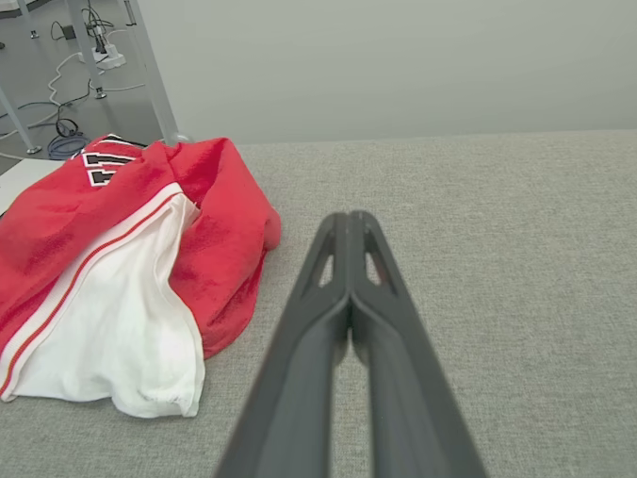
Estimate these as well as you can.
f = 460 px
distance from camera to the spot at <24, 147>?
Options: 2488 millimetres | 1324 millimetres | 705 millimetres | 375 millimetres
1324 millimetres
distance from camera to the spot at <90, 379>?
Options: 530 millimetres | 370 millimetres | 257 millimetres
257 millimetres
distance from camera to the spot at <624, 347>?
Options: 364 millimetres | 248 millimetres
248 millimetres
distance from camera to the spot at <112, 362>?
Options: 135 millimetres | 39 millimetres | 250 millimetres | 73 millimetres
250 millimetres
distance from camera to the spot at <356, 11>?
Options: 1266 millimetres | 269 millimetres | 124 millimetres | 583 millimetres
583 millimetres
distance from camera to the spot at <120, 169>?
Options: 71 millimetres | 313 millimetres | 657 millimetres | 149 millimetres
313 millimetres
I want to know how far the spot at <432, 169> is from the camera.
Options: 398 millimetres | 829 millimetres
398 millimetres
